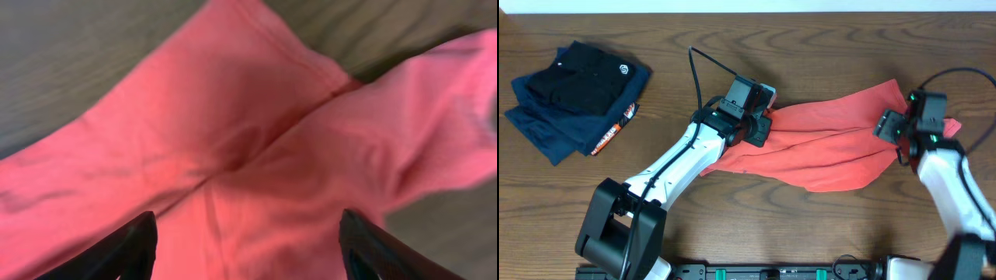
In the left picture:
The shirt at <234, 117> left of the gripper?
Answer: yes
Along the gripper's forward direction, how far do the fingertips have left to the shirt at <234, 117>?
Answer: 0.116 m
